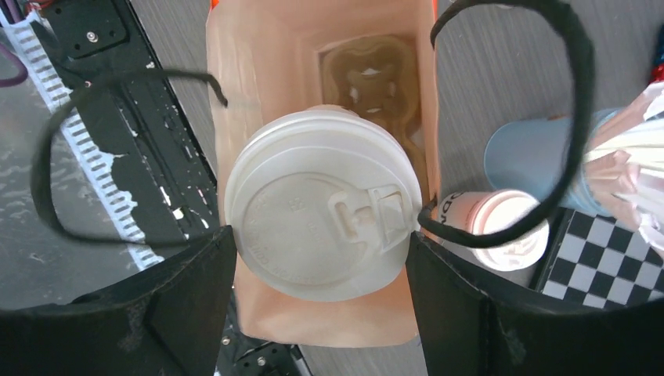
Question: The white lid at pixel (323, 196) less wide than 16 cm? Format: JSON
Answer: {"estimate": true}

Question: how far away is the white lid at pixel (323, 196) from the camera in this shot
I need it in cm. Format: JSON
Answer: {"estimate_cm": 13}

